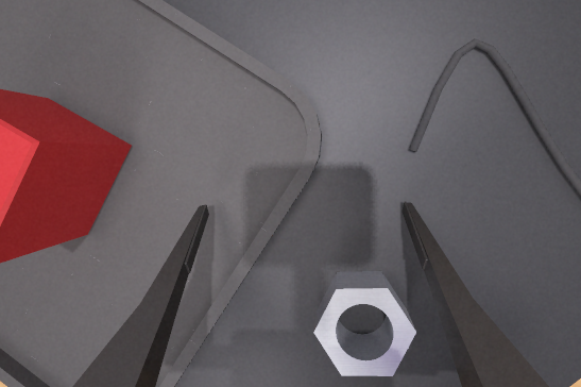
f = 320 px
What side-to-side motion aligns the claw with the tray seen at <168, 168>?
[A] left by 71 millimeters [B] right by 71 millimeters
[A] left by 71 millimeters

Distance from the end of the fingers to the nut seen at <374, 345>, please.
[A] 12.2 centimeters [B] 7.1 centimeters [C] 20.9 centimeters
[B] 7.1 centimeters

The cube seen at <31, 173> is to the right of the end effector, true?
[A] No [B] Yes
[A] No

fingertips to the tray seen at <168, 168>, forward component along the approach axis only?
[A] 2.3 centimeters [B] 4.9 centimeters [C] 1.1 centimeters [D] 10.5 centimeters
[A] 2.3 centimeters

